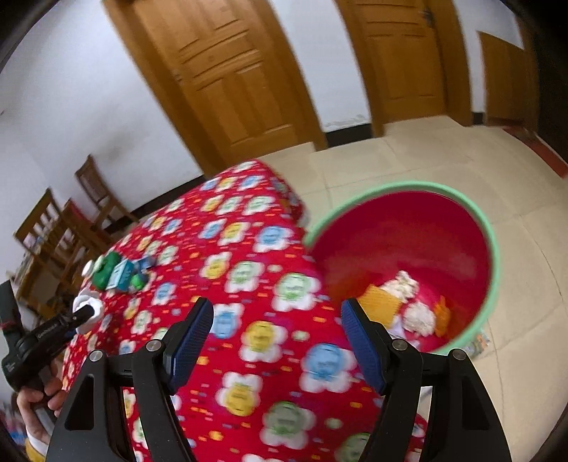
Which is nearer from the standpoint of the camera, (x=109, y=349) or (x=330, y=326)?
(x=330, y=326)

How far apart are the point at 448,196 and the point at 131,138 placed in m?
1.960

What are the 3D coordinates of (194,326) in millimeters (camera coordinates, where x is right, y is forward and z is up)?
(-36, 85, -36)

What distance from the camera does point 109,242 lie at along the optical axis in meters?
1.556

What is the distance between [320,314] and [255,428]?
4.16 inches

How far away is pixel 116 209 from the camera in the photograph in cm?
183.8

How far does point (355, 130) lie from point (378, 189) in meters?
1.331

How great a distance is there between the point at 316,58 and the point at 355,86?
31.4cm

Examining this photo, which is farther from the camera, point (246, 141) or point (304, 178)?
point (246, 141)

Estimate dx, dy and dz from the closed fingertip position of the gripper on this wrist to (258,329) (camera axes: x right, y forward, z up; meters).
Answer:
(-0.018, 0.047, -0.037)

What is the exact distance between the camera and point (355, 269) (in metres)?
0.369

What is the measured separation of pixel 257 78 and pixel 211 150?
69.4cm

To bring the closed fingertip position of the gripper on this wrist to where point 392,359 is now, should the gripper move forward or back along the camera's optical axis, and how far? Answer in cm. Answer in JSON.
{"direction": "back", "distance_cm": 6.3}

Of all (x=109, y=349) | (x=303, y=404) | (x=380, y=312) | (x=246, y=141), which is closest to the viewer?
(x=303, y=404)

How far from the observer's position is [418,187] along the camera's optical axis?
0.248 m

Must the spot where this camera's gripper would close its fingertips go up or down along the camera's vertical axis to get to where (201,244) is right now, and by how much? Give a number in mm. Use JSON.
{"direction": "up", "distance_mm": 35}

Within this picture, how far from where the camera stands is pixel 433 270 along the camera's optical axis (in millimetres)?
320

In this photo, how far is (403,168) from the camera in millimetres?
1053

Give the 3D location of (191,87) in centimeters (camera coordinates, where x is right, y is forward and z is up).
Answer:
(-66.1, 125.6, 118.5)

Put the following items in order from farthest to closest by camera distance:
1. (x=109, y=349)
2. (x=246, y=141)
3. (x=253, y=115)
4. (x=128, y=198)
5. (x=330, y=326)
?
(x=128, y=198) → (x=246, y=141) → (x=253, y=115) → (x=109, y=349) → (x=330, y=326)

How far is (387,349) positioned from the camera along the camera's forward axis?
0.069 meters

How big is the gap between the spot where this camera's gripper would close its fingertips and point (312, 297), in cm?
5.6

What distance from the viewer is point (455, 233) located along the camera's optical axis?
225mm

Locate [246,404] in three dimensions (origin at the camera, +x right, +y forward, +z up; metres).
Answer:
(-0.025, 0.135, -0.124)

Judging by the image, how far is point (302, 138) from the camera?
1.578m

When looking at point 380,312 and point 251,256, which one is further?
point 380,312

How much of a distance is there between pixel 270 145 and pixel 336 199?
0.873 m
